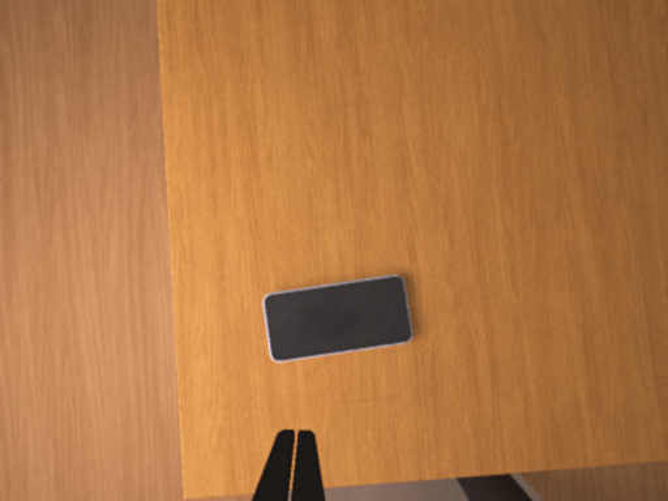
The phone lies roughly 26.7 cm from the fingertips.
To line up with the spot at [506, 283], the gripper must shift right.
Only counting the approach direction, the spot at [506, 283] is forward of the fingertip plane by 26.3 cm.
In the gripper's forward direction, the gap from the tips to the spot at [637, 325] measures 24.3 cm.
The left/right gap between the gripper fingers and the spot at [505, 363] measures 19.9 cm right.
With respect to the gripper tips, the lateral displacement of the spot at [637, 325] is 34.3 cm right.
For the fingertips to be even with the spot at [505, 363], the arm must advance 22.7 cm.
